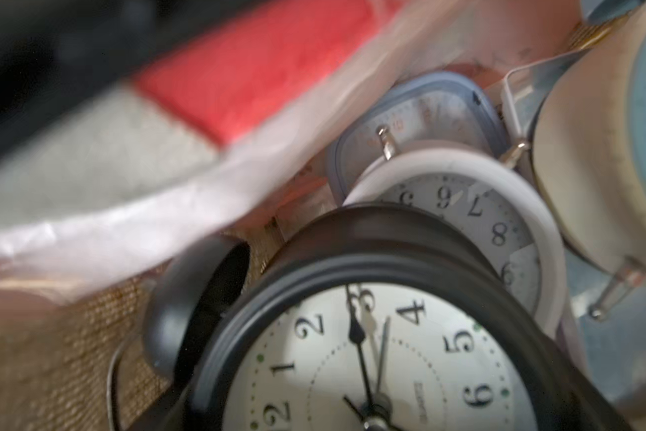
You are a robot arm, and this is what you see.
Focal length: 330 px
Which way do you shift the gripper sideways to narrow the gap between it and the small blue-grey square clock at <422, 115>?
(a) right (b) left
a
Is advancing the gripper 200 mm enough to take its fingertips past the small blue-grey square clock at <422, 115>?
(a) Yes (b) No
a
Would a 17 mm advance of the gripper leave its fingertips short of the spot where they're even with the white clock at <469, 210>?
(a) No (b) Yes
b
Do the jaws appear to the right of the white clock at <469, 210>?
(a) Yes (b) No
b
Within the camera frame, is the small blue-grey square clock at <422, 115> situated up or down from the white clock at <469, 210>?
(a) up (b) down
a
